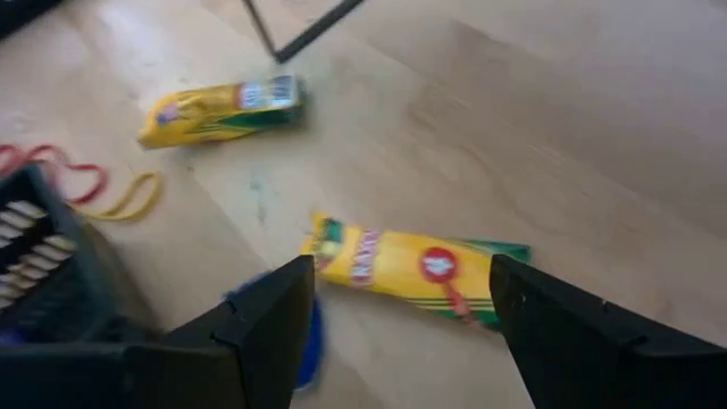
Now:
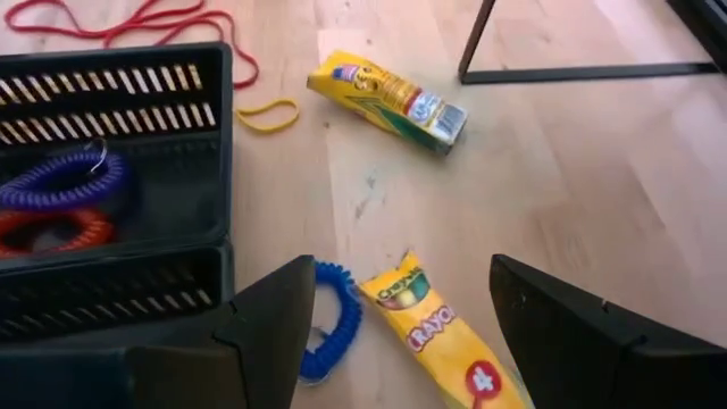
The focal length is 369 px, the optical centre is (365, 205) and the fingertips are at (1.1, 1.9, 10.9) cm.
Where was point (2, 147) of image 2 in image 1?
out of view
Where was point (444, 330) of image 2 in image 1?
[379, 250]
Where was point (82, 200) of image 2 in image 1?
out of view
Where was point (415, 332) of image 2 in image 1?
[354, 270]
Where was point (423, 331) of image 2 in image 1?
[360, 264]
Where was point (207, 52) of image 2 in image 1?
[16, 187]
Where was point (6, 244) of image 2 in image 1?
out of view
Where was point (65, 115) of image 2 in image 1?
out of view
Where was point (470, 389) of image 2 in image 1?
[432, 280]
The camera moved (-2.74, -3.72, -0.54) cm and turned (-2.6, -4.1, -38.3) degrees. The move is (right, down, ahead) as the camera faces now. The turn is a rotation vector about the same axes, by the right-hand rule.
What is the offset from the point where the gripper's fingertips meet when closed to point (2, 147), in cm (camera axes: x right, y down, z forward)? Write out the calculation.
Match in image 1: out of view, so can't triangulate
Estimated depth ~ 20.4 cm
Right of the camera ~ -20.3 cm
Down from the camera ~ -3.3 cm
From the fingertips = (right, down, depth) - fingertips = (-20.3, -3.3, 20.4) - (1.1, 1.9, 10.9) = (-21.4, -5.2, 9.5) cm
Between the fingers? no
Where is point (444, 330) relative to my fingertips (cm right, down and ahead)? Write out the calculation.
Match in image 1: (379, 250)
Lens distortion: small
Corrected for the turn = (379, 250) rotated by (2.6, 4.1, 38.3) degrees = (378, 242)
Parallax in y = 242 - 330 = -88 px
Pixels from centre = 242 - 205 = 37 px
Depth = (focal length * move down - pixels from centre * move ahead) / parallax = (369 * (-3.72) - 37 * (-0.54)) / (-88) = (-1372.68 - (-19.98)) / (-88) = -1352.7 / (-88) = 15.4 cm
Right of the camera = (x - centre x) * depth / focal length = (444 - 365) * 15.4 / 369 = 3.3 cm
Down from the camera = (y - centre y) * depth / focal length = (330 - 205) * 15.4 / 369 = 5.2 cm
From the fingertips = (right, down, depth) - fingertips = (3.3, 5.2, 15.4) - (1.1, 1.9, 10.9) = (2.2, 3.3, 4.5) cm
Between the fingers? no
